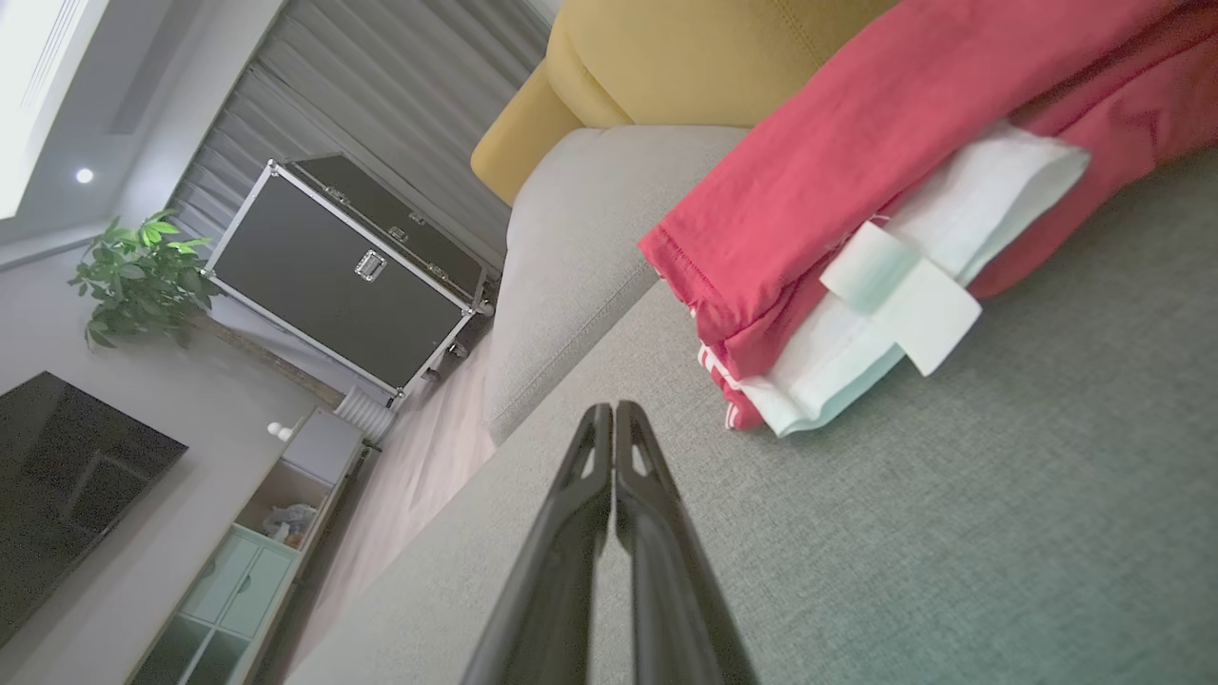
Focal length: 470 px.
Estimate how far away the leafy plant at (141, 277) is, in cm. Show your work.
Physical span ≈ 62.7 cm
Endpoints: (133, 229), (153, 338)
Apparent span = sqrt((153 - 133)^2 + (338 - 229)^2) = 111 px
Distance = focal length * physical span / apparent span = 470 * 62.7 / 111 = 265.5 cm
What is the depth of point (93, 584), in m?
1.766
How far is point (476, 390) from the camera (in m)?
2.164
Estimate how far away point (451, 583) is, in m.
0.323
